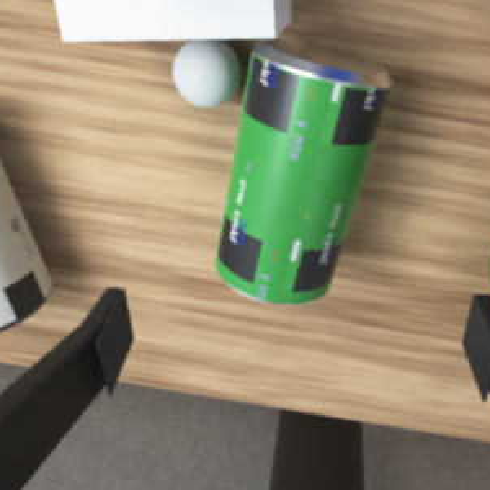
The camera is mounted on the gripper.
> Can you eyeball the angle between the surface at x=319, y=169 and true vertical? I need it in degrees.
74
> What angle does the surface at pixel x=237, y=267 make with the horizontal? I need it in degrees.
34
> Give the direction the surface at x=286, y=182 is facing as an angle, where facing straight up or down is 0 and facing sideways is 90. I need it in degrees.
7
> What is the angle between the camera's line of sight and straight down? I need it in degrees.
29
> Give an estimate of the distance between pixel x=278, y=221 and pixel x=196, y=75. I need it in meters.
0.08
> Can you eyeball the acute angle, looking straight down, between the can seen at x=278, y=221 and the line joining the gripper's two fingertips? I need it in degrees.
78
